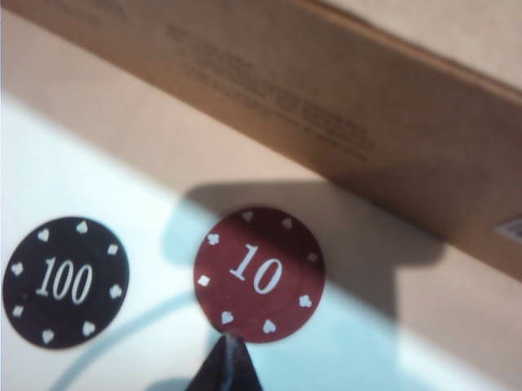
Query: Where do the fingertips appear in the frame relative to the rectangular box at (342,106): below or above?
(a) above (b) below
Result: b
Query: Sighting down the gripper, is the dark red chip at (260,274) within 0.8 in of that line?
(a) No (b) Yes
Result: b
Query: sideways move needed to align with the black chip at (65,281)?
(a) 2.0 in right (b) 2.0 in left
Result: b
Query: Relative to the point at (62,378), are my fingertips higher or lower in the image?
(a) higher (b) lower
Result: a
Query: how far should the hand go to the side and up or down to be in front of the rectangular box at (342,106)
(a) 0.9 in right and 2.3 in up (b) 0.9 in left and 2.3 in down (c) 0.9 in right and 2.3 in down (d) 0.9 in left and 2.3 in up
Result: a
